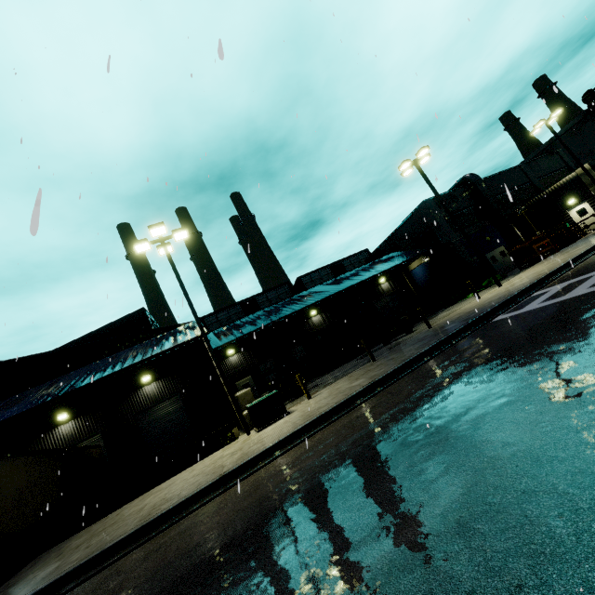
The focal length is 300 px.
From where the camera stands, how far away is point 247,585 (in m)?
3.33

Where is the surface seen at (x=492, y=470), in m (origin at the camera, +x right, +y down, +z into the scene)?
(2.02, 1.80, 3.08)

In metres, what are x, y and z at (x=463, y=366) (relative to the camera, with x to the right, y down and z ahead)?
(3.98, 1.66, 7.13)

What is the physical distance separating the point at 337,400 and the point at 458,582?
7727 mm

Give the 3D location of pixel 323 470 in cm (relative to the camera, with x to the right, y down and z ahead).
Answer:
(46, 314, 539)

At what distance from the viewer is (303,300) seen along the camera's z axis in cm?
2725

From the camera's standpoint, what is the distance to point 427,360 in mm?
9656

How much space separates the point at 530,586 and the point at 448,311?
21849mm

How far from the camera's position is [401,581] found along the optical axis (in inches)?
93.7

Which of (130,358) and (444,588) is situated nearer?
(444,588)

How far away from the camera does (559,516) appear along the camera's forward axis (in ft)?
7.30

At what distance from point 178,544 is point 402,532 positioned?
4.76 meters

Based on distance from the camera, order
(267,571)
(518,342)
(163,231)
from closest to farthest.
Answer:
(267,571)
(518,342)
(163,231)

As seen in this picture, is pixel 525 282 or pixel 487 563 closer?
pixel 487 563

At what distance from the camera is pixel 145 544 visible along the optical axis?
257 inches

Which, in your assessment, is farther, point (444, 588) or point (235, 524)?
point (235, 524)

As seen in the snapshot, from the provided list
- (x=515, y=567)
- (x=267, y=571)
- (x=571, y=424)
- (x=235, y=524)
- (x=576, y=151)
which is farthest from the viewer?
(x=576, y=151)

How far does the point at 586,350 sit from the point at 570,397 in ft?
5.12

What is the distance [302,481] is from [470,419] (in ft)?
10.1

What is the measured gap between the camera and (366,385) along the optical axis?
9438 millimetres

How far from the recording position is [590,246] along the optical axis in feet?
46.4

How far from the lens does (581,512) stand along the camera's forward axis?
2.16 m

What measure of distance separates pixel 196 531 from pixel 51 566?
555 centimetres
